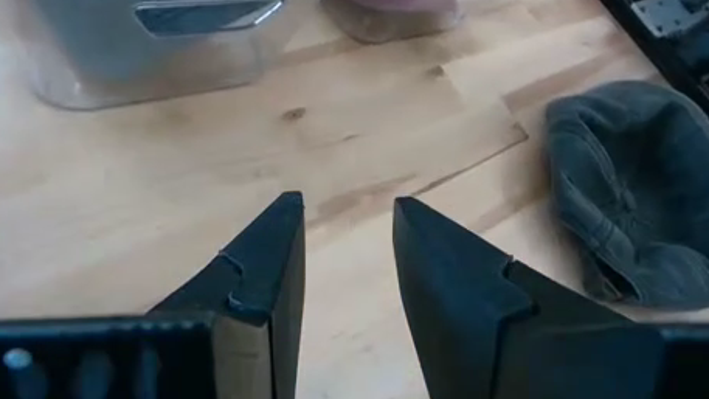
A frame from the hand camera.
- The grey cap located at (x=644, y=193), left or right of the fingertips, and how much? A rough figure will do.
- right 11 inches
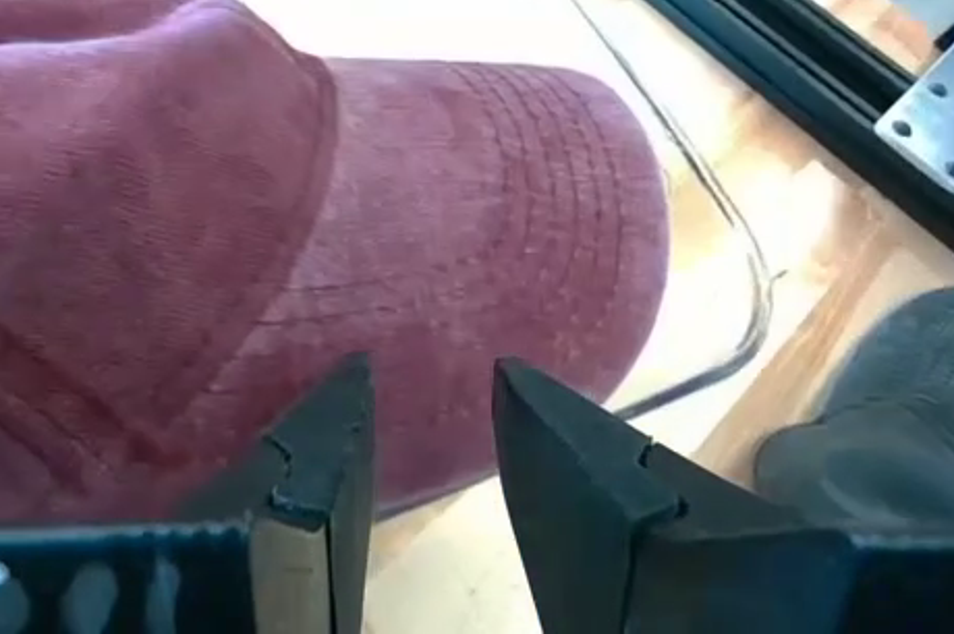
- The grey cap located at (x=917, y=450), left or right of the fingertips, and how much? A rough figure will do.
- right 7 inches
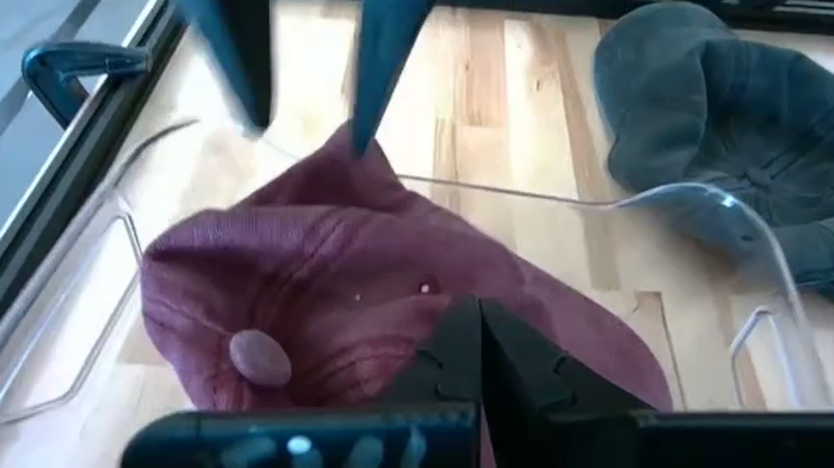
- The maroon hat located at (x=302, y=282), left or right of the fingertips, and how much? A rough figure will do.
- left 2 inches
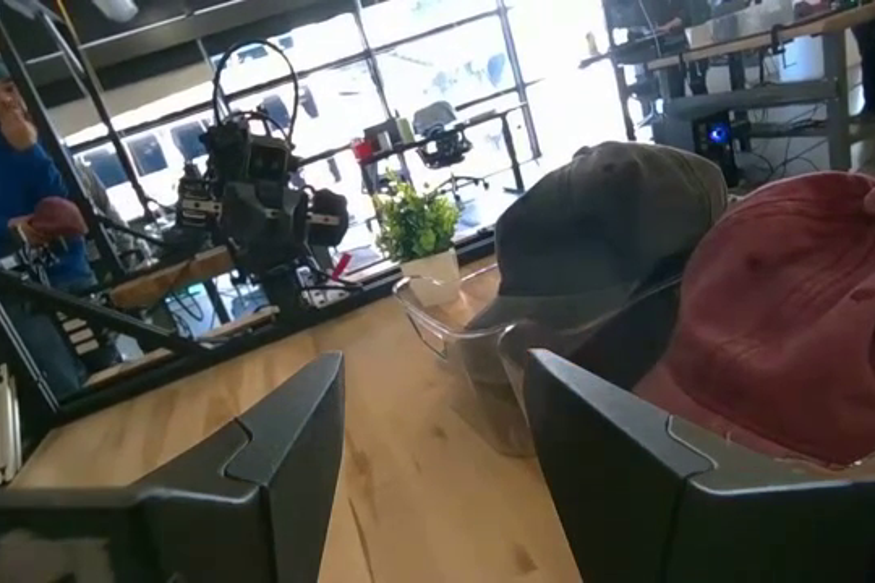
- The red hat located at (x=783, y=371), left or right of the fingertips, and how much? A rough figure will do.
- right 7 inches
